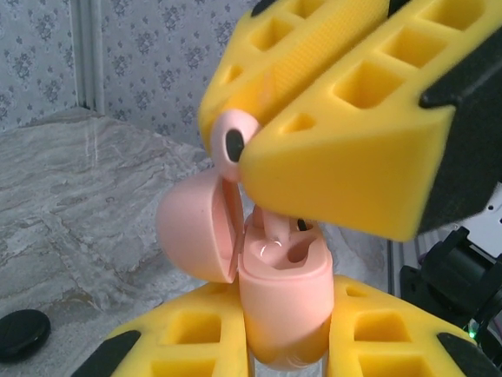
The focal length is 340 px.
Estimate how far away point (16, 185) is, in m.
0.502
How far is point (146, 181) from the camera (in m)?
0.581
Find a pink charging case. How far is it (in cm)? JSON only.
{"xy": [287, 325], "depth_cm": 6.5}
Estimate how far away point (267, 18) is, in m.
0.090
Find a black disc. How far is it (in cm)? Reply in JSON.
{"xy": [22, 334], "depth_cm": 31.5}
